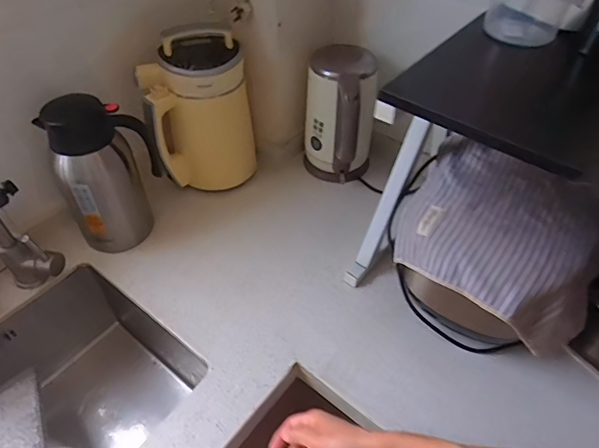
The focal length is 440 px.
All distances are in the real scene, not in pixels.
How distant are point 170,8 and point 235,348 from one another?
638mm

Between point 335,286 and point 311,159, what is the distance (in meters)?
0.31

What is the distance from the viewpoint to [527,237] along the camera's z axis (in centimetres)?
59.1

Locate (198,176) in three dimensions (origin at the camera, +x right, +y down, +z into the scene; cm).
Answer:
(-21.6, -10.2, 93.6)

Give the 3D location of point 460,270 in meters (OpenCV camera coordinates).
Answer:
(0.211, 0.061, 0.577)

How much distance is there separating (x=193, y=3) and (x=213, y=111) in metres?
0.20

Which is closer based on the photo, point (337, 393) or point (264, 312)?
point (337, 393)

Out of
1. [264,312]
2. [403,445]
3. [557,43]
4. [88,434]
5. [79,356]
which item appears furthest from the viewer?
[79,356]

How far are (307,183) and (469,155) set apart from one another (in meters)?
0.37

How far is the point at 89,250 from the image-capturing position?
0.83 metres

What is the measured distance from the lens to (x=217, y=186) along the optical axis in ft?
3.12

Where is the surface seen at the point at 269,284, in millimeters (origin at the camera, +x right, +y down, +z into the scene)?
(-54, 111, 802)

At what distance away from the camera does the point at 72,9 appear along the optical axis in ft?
2.67

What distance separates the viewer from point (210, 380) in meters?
0.67

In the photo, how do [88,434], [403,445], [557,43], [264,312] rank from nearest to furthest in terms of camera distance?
1. [403,445]
2. [557,43]
3. [264,312]
4. [88,434]

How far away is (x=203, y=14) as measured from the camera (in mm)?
830

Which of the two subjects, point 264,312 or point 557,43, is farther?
point 264,312

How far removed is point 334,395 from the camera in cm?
67.4

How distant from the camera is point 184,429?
0.61 metres

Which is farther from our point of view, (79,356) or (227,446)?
(79,356)

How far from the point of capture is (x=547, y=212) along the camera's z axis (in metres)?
0.60

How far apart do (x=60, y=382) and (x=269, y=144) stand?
653 millimetres

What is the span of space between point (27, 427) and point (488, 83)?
0.81 meters
